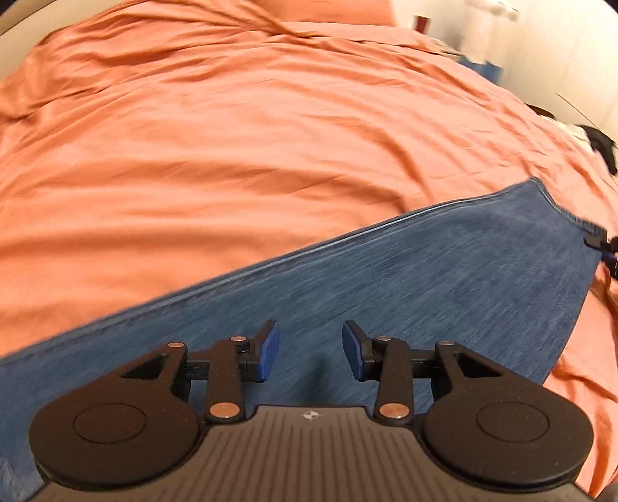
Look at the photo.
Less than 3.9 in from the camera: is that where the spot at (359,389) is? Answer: No
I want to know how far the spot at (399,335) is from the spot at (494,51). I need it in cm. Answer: 203.3
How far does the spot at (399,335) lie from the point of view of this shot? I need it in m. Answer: 0.204
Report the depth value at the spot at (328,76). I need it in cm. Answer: 46.9
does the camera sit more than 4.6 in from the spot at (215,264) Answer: Yes
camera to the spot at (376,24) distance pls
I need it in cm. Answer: 82.4
